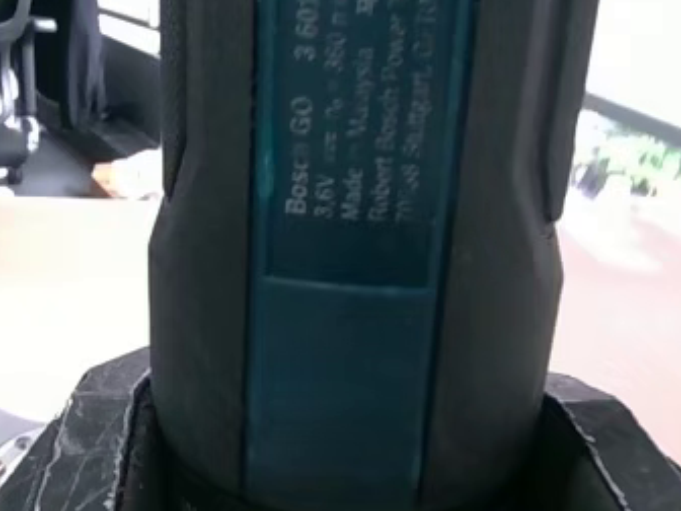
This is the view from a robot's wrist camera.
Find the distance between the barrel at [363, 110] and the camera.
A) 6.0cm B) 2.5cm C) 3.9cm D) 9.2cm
A) 6.0cm
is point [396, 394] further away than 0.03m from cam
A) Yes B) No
A) Yes
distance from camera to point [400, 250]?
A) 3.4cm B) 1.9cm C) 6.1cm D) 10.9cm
C) 6.1cm
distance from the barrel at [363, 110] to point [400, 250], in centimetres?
1.1cm
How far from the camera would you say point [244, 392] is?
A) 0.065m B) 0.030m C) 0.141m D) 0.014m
A) 0.065m
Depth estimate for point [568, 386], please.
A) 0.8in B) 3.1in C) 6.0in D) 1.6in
B) 3.1in
